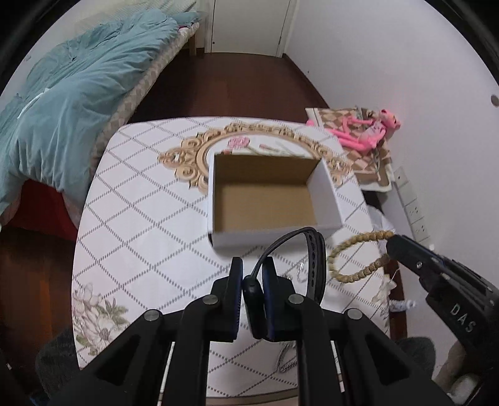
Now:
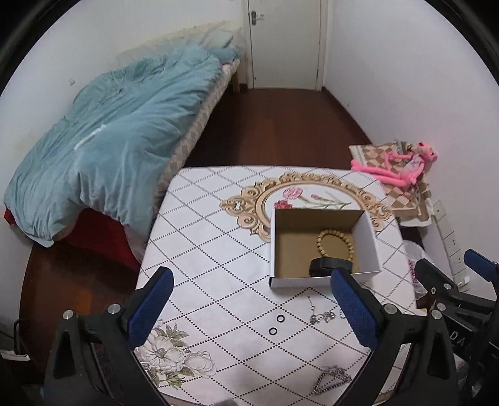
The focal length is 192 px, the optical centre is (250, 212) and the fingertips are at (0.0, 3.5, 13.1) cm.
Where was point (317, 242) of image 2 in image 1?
[266, 194]
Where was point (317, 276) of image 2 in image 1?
[266, 231]
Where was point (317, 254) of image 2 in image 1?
[266, 208]
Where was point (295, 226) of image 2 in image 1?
[239, 175]
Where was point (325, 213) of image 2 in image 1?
[274, 161]
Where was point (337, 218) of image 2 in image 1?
[289, 167]
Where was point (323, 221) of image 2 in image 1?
[272, 170]
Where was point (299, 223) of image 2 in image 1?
[243, 172]
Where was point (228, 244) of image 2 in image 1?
[164, 200]
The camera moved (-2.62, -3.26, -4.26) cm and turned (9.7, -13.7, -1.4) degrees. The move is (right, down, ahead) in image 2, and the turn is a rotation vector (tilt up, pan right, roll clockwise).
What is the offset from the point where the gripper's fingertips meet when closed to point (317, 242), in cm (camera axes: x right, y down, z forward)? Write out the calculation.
Same point in image 1: (266, 194)
Lens distortion: too large to triangulate
Estimated depth ~ 35.1 cm
Right of the camera ~ 12.8 cm
Down from the camera ~ 5.8 cm
From the fingertips = (right, down, depth) - fingertips = (12.8, 5.8, 35.1) - (0.0, 3.5, 13.1) = (12.8, 2.3, 22.0) cm
Between the fingers? no
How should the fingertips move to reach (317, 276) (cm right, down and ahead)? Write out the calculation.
Same point in image 1: (266, 231)
Lens distortion: small
Without the rotation = (266, 231) rotated by (-9.7, 13.7, 1.4) degrees = (315, 268)
Shift in y = 268 - 276 = -8 px, too small to triangulate
Estimated depth ~ 29.8 cm
Right of the camera ~ 11.3 cm
Down from the camera ~ 10.9 cm
From the fingertips = (right, down, depth) - fingertips = (11.3, 10.9, 29.8) - (0.0, 3.5, 13.1) = (11.3, 7.4, 16.7) cm
Between the fingers? no
